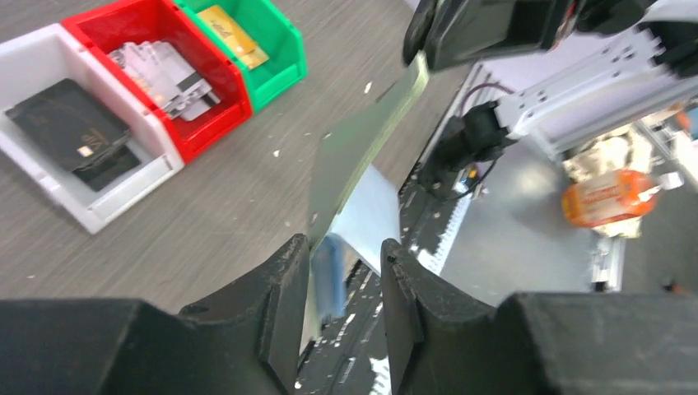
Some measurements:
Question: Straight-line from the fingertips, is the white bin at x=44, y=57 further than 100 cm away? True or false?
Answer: False

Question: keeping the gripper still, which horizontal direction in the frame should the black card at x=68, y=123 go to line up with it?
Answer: Right

